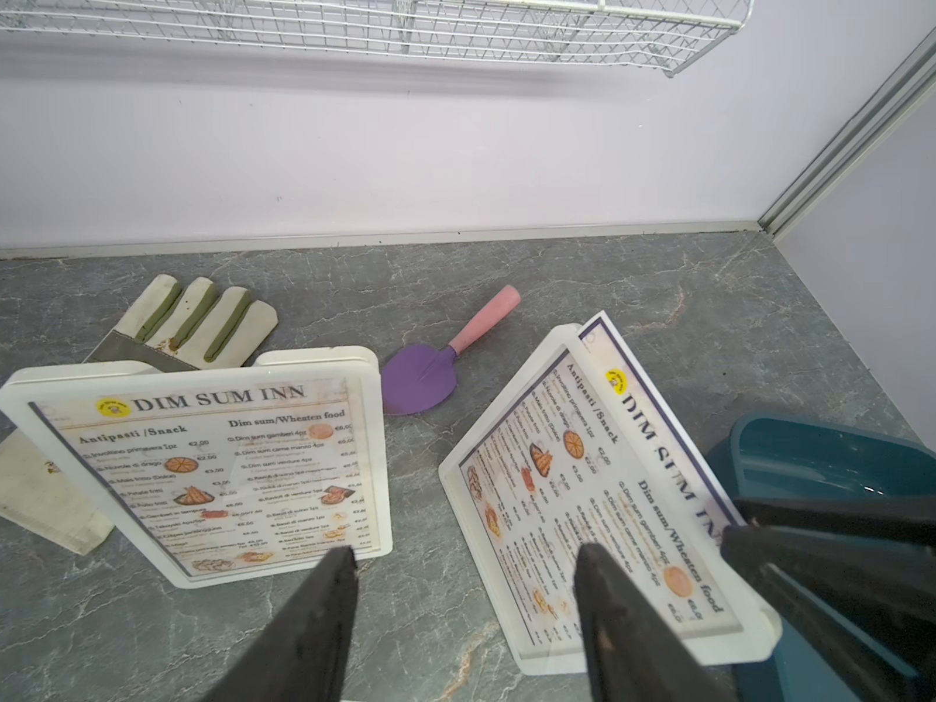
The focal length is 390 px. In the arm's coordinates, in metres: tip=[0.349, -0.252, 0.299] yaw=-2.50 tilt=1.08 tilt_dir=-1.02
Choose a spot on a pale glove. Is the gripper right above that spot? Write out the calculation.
Pale glove: at (181, 330)
Spot straight below the gripper: (405, 616)
Gap right in the picture ≈ -0.257 m
Gap up in the picture ≈ 0.244 m
Picture right, in the arm's axes = (cos(yaw), sin(yaw)) = (cos(-2.50), sin(-2.50)) = (-0.801, -0.598)
Picture up, in the arm's axes = (-sin(yaw), cos(yaw)) = (0.598, -0.801)
Move = gap right × picture right + gap up × picture up = -0.257 × (-0.801, -0.598) + 0.244 × (0.598, -0.801) = (0.352, -0.042) m
New position = tip + move = (0.349, -0.252) + (0.352, -0.042) = (0.701, -0.294) m
Distance to move = √(0.352² + (-0.042)²) = 0.354 m
Lined up (within 0.02 m)? 0.354 ≥ 0.02, so no
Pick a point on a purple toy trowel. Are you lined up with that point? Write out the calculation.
Purple toy trowel: at (419, 378)
Spot straight below the gripper: (405, 616)
Gap right in the picture ≈ 0.001 m
Gap up in the picture ≈ 0.207 m
Picture right, in the arm's axes = (cos(yaw), sin(yaw)) = (cos(-2.50), sin(-2.50)) = (-0.801, -0.598)
Picture up, in the arm's axes = (-sin(yaw), cos(yaw)) = (0.598, -0.801)
Move = gap right × picture right + gap up × picture up = 0.001 × (-0.801, -0.598) + 0.207 × (0.598, -0.801) = (0.123, -0.166) m
New position = tip + move = (0.349, -0.252) + (0.123, -0.166) = (0.472, -0.418) m
Distance to move = √(0.123² + (-0.166)²) = 0.207 m
Lined up (within 0.02 m)? 0.207 ≥ 0.02, so no
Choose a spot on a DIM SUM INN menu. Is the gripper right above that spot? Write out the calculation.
DIM SUM INN menu: at (232, 464)
Spot straight below the gripper: (405, 616)
Gap right in the picture ≈ -0.112 m
Gap up in the picture ≈ 0.066 m
Picture right, in the arm's axes = (cos(yaw), sin(yaw)) = (cos(-2.50), sin(-2.50)) = (-0.801, -0.598)
Picture up, in the arm's axes = (-sin(yaw), cos(yaw)) = (0.598, -0.801)
Move = gap right × picture right + gap up × picture up = -0.112 × (-0.801, -0.598) + 0.066 × (0.598, -0.801) = (0.129, 0.014) m
New position = tip + move = (0.349, -0.252) + (0.129, 0.014) = (0.478, -0.238) m
Distance to move = √(0.129² + 0.014²) = 0.130 m
Lined up (within 0.02 m)? 0.130 ≥ 0.02, so no
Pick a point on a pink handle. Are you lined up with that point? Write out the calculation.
Pink handle: at (505, 300)
Spot straight below the gripper: (405, 616)
Gap right in the picture ≈ 0.097 m
Gap up in the picture ≈ 0.297 m
Picture right, in the arm's axes = (cos(yaw), sin(yaw)) = (cos(-2.50), sin(-2.50)) = (-0.801, -0.598)
Picture up, in the arm's axes = (-sin(yaw), cos(yaw)) = (0.598, -0.801)
Move = gap right × picture right + gap up × picture up = 0.097 × (-0.801, -0.598) + 0.297 × (0.598, -0.801) = (0.100, -0.296) m
New position = tip + move = (0.349, -0.252) + (0.100, -0.296) = (0.449, -0.548) m
Distance to move = √(0.100² + (-0.296)²) = 0.312 m
Lined up (within 0.02 m)? 0.312 ≥ 0.02, so no
